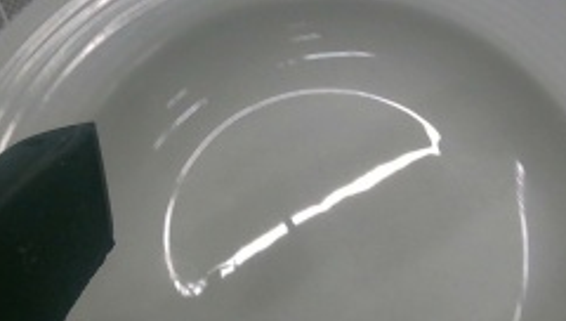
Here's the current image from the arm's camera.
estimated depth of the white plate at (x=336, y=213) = 15.5 cm
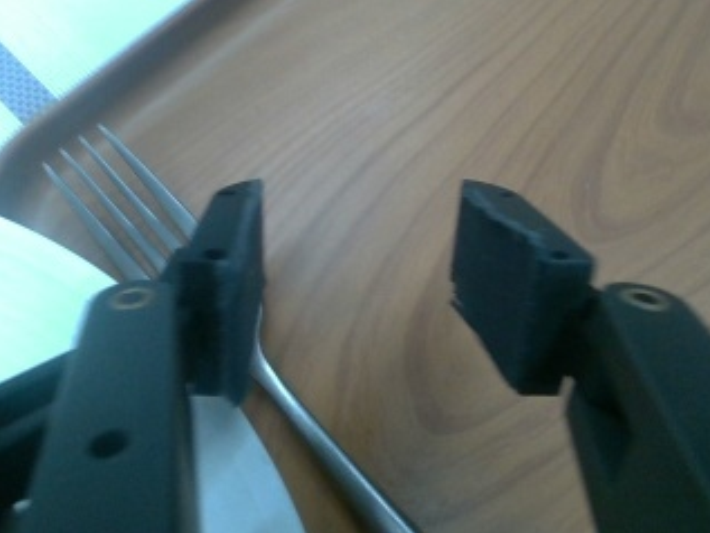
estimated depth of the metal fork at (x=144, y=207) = 12.6 cm
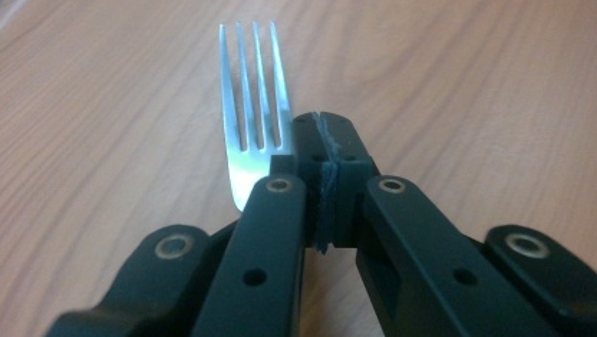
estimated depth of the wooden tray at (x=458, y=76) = 12.3 cm
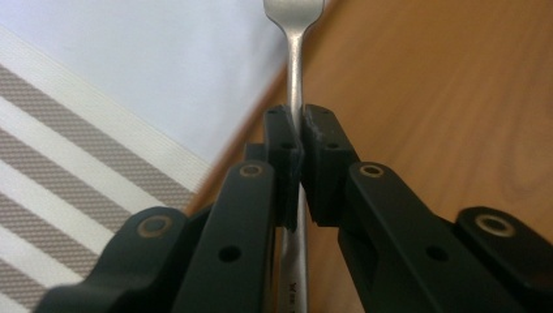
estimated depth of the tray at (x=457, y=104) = 13.7 cm
